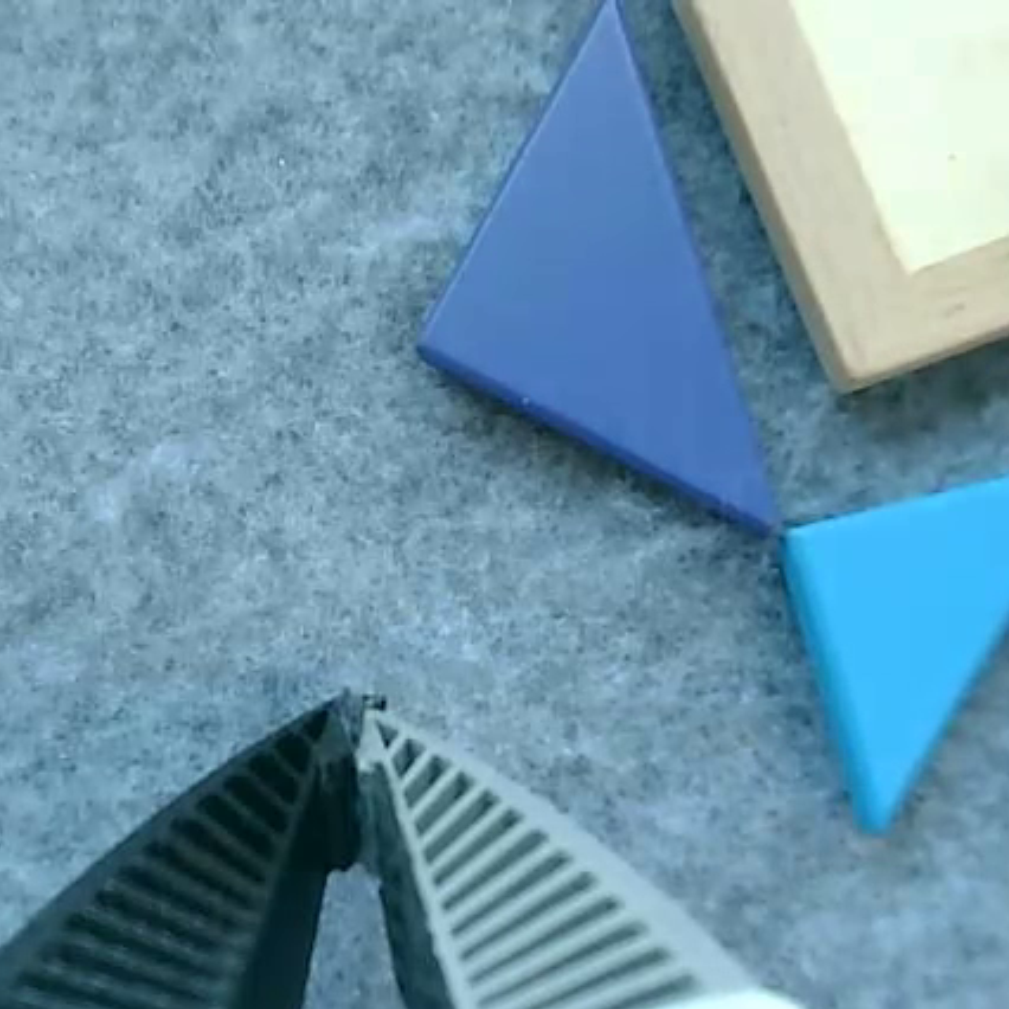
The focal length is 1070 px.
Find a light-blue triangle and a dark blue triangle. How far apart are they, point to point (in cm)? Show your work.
Light-blue triangle: at (908, 590), depth ≈ 11.4 cm
Dark blue triangle: at (572, 313), depth ≈ 12.2 cm
Offset across the image ≈ 4.7 cm
Depth offset = 12.2 - 11.4 = 0.8 cm
Straight-line distance = sqrt(offset across the image^2 + depth offset^2) = sqrt(4.7^2 + 0.8^2) = 4.8 cm
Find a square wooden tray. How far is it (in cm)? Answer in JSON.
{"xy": [955, 159], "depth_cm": 12.1}
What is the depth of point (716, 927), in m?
0.124
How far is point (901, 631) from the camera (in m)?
0.114
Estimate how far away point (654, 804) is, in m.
0.126
